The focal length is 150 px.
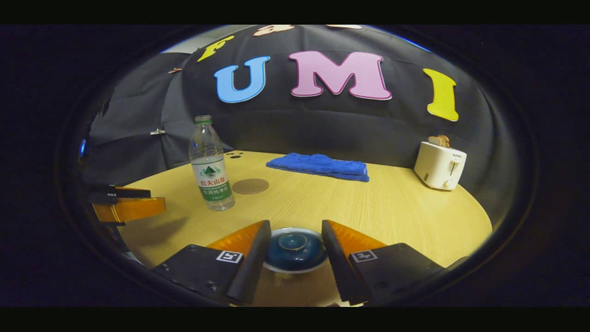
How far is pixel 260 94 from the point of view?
0.551 meters

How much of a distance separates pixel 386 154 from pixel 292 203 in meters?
0.454

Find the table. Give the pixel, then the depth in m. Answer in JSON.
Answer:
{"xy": [391, 208], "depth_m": 0.273}

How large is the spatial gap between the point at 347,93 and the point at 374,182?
370mm

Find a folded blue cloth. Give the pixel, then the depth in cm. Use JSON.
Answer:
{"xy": [321, 166], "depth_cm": 49.1}

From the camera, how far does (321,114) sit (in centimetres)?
52.5

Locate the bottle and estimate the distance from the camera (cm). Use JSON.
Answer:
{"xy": [209, 171], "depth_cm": 22.4}

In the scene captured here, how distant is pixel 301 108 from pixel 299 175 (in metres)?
0.306

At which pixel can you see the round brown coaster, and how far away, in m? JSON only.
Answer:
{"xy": [250, 186], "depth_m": 0.392}

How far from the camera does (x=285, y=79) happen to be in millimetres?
494

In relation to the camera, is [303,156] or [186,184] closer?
[186,184]

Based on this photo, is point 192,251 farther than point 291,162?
No

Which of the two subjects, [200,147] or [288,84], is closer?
[200,147]

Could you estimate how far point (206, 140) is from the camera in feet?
0.684

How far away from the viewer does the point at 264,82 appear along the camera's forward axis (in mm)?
519

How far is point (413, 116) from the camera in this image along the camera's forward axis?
394 millimetres

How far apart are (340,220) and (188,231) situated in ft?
0.952

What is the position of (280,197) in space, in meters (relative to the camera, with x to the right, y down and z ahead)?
(-0.037, 0.074, 0.343)

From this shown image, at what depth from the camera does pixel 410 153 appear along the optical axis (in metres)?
0.468

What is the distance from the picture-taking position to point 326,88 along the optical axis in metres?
0.469

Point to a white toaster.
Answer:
[440,165]

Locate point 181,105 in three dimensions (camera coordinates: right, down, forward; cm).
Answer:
(-72.2, -45.6, 63.0)
